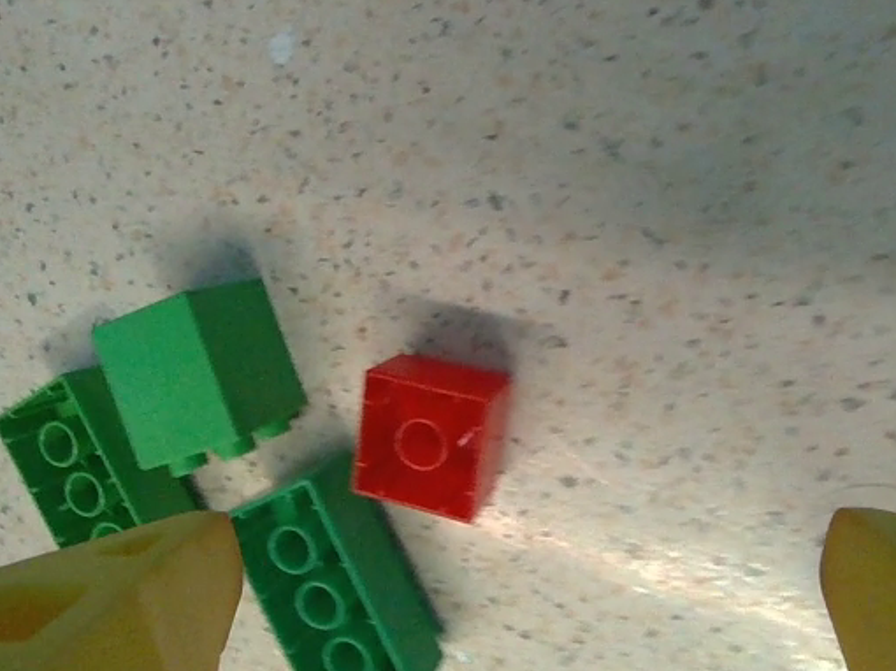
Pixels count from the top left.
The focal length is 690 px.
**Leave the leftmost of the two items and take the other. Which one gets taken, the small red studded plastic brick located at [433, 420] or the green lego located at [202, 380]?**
The small red studded plastic brick.

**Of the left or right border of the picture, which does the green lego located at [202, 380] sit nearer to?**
Left.

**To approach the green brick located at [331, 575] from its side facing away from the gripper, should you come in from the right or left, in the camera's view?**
Left.

